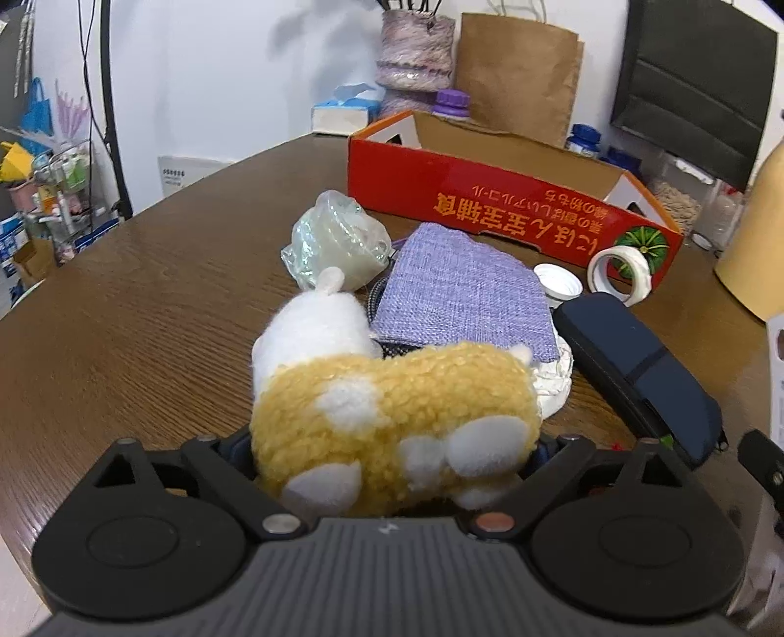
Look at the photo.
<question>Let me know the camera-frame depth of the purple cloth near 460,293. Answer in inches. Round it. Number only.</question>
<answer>8</answer>
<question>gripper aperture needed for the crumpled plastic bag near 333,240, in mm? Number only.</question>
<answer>61</answer>
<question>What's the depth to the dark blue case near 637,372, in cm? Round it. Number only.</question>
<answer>18</answer>
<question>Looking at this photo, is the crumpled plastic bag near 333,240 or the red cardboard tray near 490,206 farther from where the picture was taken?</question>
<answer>red cardboard tray</answer>
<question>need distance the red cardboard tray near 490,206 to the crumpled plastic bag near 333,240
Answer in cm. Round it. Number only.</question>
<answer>16</answer>
